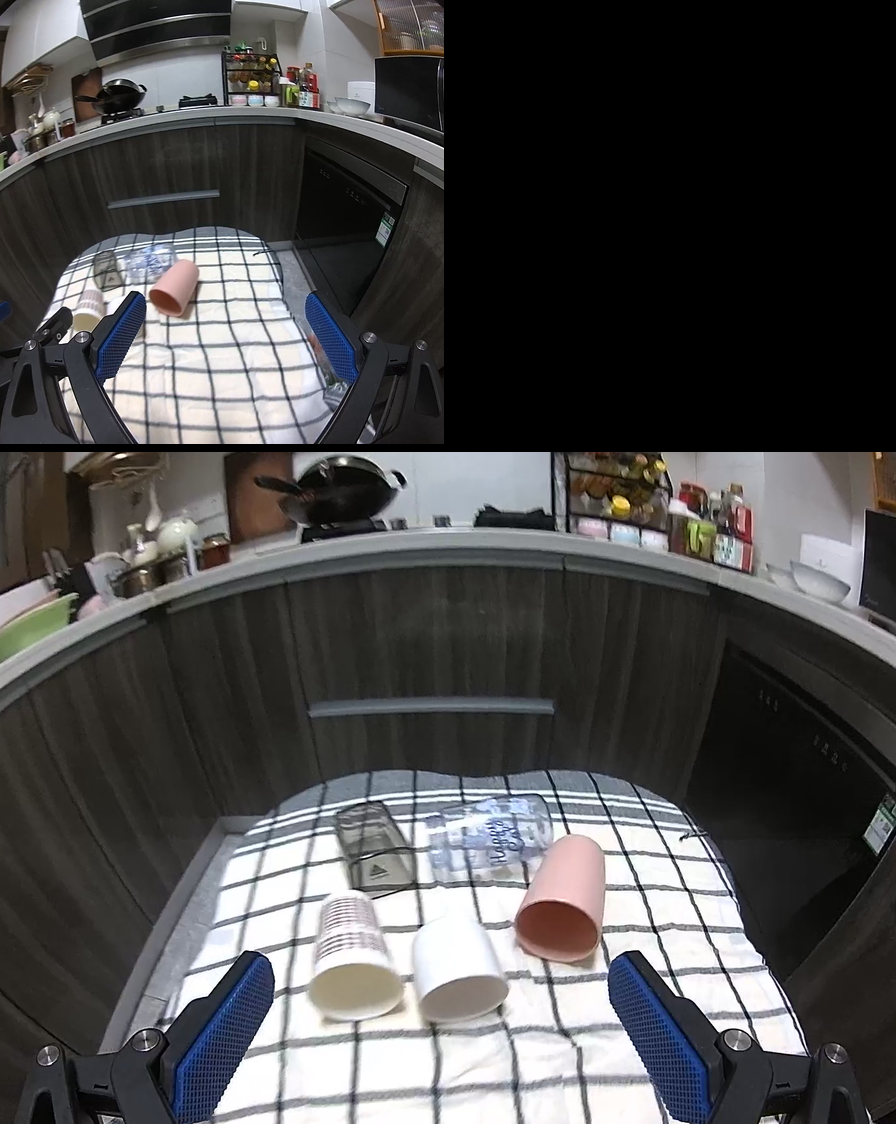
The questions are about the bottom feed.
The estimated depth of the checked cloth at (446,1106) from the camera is 24.6 centimeters.
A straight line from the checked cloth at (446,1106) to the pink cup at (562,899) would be 17.8 centimeters long.
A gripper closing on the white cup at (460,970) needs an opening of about 6.3 centimeters.
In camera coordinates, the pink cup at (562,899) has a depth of 30.2 centimeters.
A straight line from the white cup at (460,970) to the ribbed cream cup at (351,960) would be 7.5 centimeters long.
